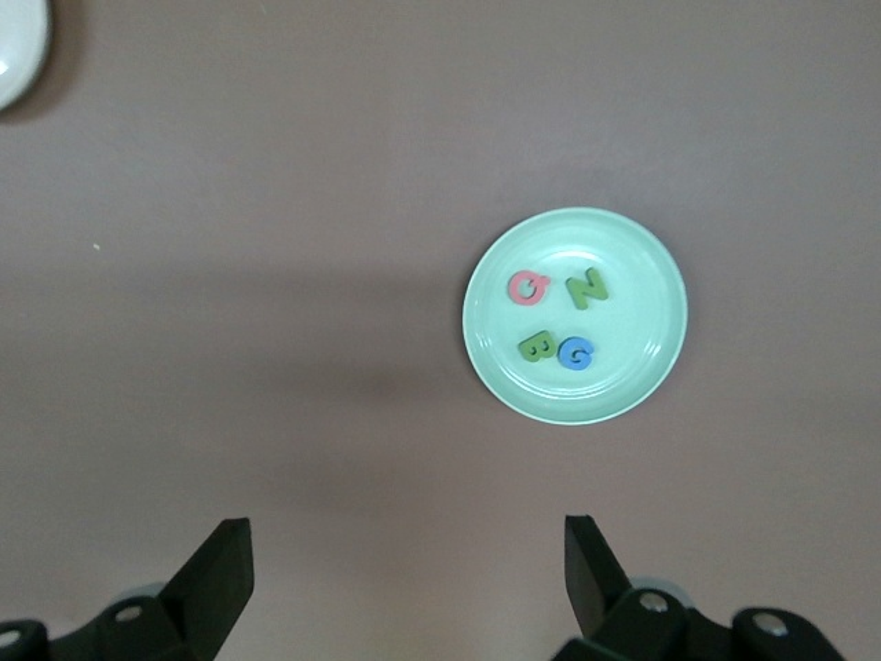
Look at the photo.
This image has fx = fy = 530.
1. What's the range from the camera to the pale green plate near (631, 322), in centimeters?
That's 49.5 centimeters.
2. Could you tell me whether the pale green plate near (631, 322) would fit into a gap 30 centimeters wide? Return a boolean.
true
